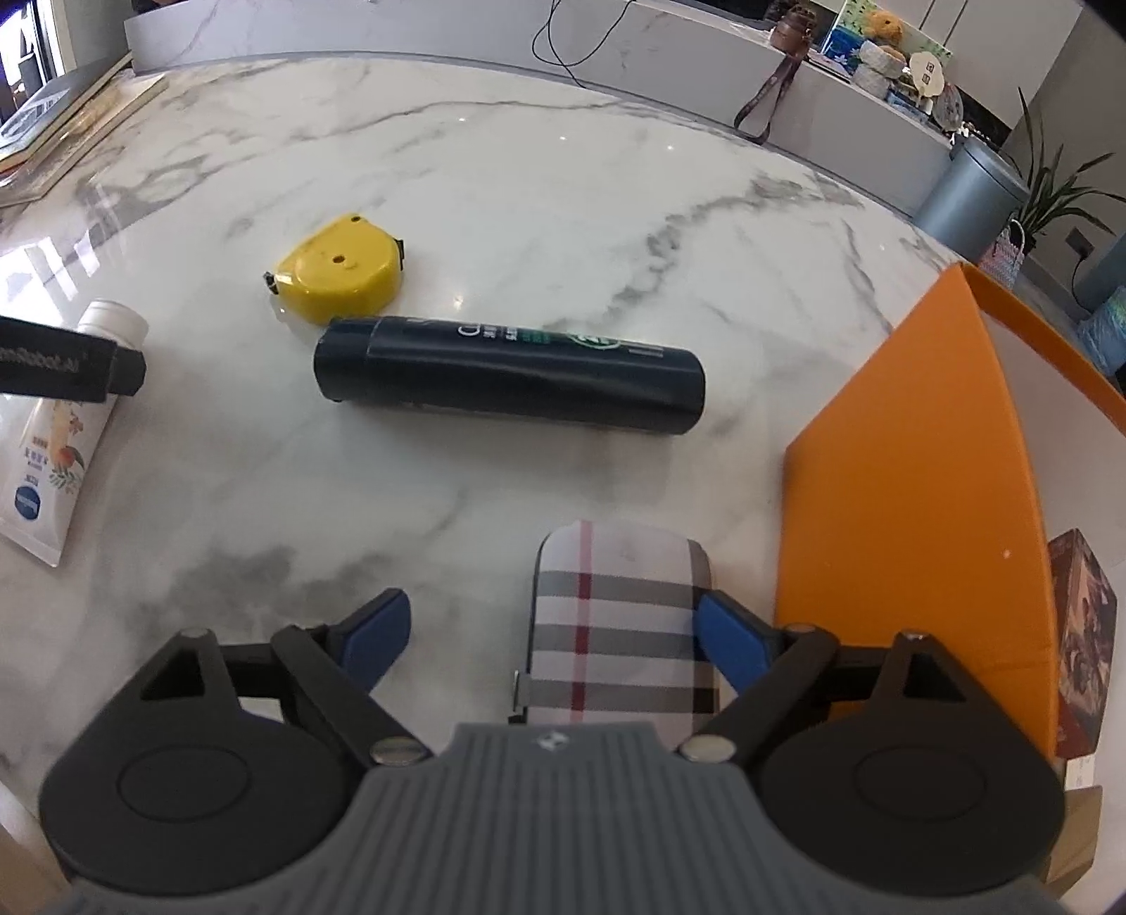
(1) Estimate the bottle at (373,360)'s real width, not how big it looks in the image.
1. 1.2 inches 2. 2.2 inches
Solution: 1. 1.2 inches
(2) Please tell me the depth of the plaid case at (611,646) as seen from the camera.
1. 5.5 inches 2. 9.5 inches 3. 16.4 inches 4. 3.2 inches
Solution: 1. 5.5 inches
